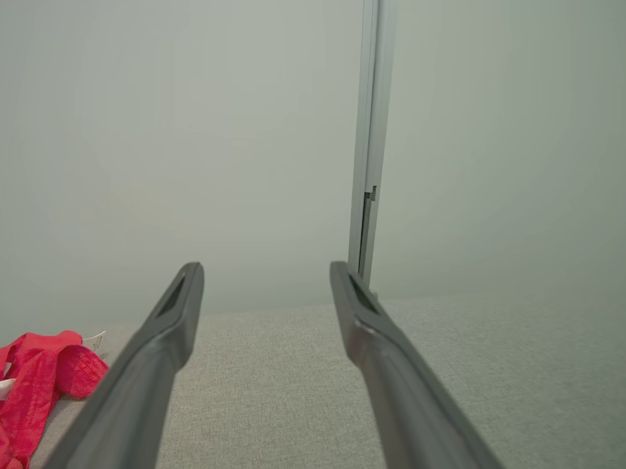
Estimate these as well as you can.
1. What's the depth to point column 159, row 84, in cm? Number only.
57.7
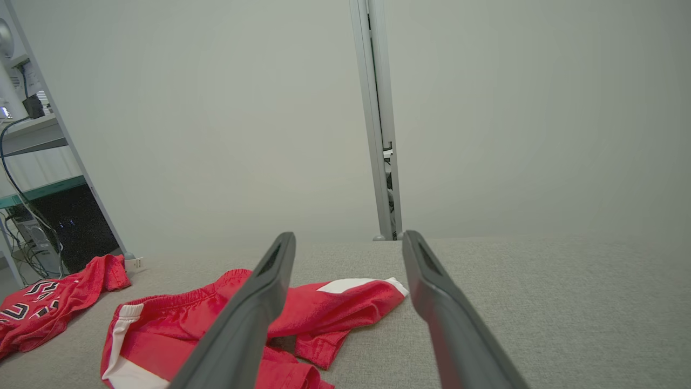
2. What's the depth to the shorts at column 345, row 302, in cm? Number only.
25.9
